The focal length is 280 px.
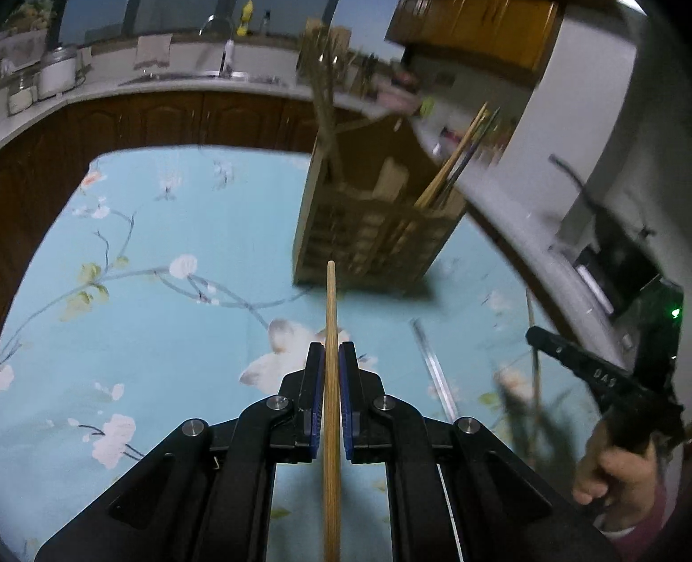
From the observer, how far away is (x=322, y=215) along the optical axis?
22.6 centimetres

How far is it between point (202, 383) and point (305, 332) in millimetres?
103

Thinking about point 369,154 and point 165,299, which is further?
point 369,154

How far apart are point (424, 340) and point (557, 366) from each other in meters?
0.271

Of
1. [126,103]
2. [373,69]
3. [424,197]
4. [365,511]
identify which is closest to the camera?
[365,511]

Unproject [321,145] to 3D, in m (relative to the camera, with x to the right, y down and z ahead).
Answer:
(-0.018, -0.108, 0.202)

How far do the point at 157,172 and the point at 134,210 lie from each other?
0.373ft

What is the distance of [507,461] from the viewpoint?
0.049 meters

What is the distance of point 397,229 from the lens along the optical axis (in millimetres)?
250

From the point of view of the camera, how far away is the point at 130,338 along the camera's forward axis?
0.174 m

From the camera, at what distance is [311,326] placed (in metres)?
0.251

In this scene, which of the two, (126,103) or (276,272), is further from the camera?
(126,103)

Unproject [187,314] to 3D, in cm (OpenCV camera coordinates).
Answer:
(-13.9, 3.0, 21.3)

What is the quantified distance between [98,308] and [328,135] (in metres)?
0.252

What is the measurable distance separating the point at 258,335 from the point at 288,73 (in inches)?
65.30

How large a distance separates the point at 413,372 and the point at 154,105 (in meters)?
1.287

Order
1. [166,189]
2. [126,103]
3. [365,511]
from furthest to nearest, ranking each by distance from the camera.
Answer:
[126,103], [166,189], [365,511]

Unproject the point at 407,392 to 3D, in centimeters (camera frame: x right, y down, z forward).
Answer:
(5.7, 10.1, 23.2)

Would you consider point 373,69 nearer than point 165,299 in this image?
No

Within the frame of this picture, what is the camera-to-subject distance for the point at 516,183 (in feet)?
2.556

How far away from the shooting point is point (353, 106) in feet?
3.561

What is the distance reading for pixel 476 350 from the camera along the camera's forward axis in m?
0.298

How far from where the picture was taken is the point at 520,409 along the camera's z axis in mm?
253
